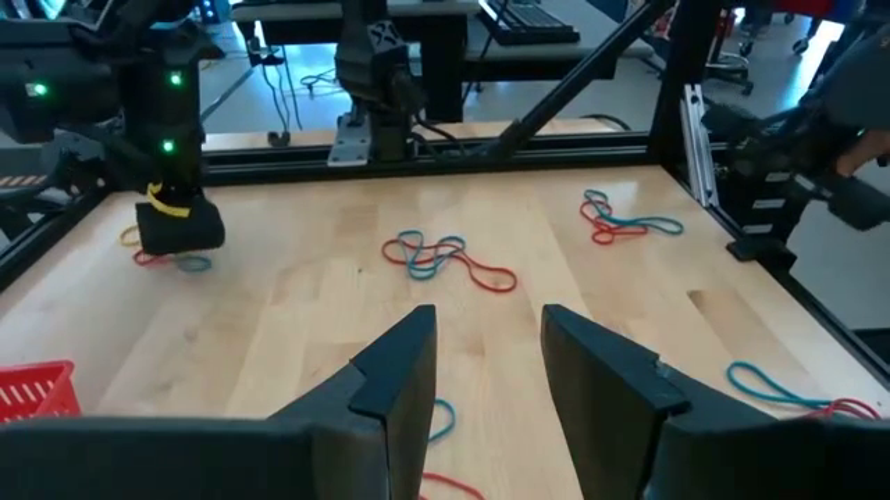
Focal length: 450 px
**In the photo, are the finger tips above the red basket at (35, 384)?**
yes

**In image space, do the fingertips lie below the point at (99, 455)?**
no

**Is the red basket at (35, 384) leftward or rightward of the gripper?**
left

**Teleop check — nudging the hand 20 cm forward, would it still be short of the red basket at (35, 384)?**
no

